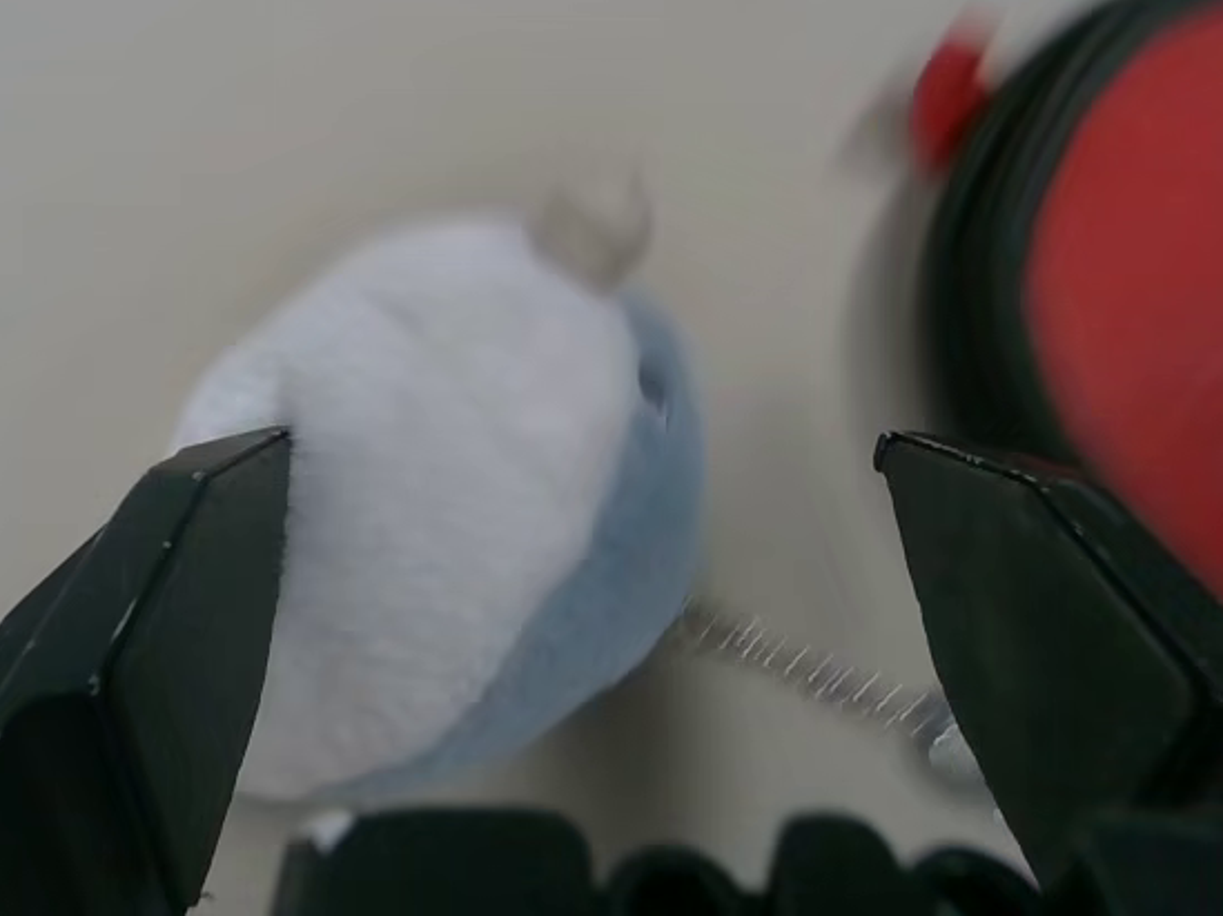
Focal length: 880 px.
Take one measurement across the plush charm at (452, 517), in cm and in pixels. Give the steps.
Physical span ≈ 7.0 cm
Opposite edges: (394, 230), (500, 754)
Apparent span = √((500 - 394)² + (754 - 230)²) = 535 px
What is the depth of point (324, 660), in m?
0.10
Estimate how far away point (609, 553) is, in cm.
11.4
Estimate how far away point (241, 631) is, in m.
0.08
